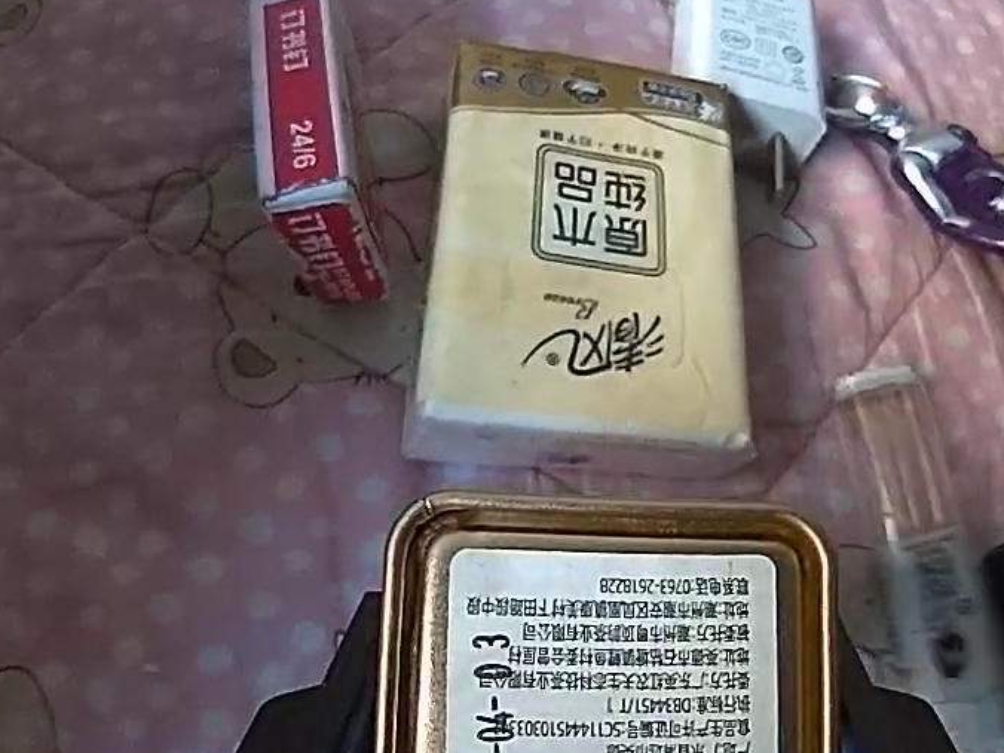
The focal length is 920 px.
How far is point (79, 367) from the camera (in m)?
0.145
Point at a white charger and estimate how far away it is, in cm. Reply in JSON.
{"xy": [752, 54], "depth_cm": 18.2}
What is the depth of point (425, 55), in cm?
18.6
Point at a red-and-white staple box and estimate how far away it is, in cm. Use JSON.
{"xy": [312, 121], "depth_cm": 13.1}
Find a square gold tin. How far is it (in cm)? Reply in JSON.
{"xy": [602, 713], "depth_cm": 8.4}
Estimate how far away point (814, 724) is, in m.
0.087
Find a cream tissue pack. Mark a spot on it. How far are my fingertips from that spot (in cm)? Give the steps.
Where the fingertips would meet: pixel (587, 616), depth ≈ 13.1 cm
Cream tissue pack: pixel (579, 268), depth ≈ 14.7 cm
Ahead = object depth − fingertip depth = 14.7 − 13.1 = 1.6 cm
Right of the fingertips ≈ -0.1 cm
Down from the fingertips ≈ -5.2 cm
Total distance = √(ahead² + right² + down²) = √(1.6² + (-0.1)² + (-5.2)²) = 5.4 cm
